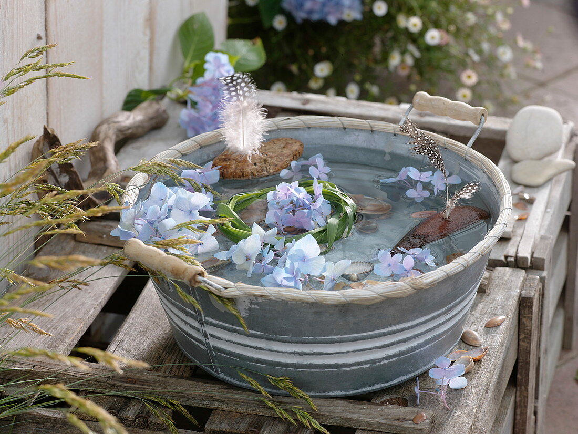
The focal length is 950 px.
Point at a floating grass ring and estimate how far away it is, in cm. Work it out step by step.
Position in the image: (319, 234)
Endpoints: (217, 214), (354, 213)
Apparent span = √((354 − 217)² + (214 − 213)²) = 137 px
Actual span ≈ 13.8 cm
Distance = focal length × actual span ÷ apparent span = 950 × 13.8 ÷ 137 = 95.7 cm
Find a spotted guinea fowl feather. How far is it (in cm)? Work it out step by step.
Position in the image: (241, 114)
Endpoints: (236, 73), (247, 155)
Apparent span = √((247 − 236)² + (155 − 73)²) = 83 px
Actual span ≈ 9.0 cm
Distance = focal length × actual span ÷ apparent span = 950 × 9.0 ÷ 83 = 103.0 cm
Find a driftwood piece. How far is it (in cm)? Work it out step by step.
Position in the image: (120, 132)
Endpoints: (85, 184), (155, 100)
Apparent span = √((155 − 85)² + (184 − 100)²) = 109 px
Actual span ≈ 14.5 cm
Distance = focal length × actual span ÷ apparent span = 950 × 14.5 ÷ 109 = 126.4 cm
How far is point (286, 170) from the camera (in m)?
1.034
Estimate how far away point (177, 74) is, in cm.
150.2
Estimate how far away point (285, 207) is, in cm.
93.9
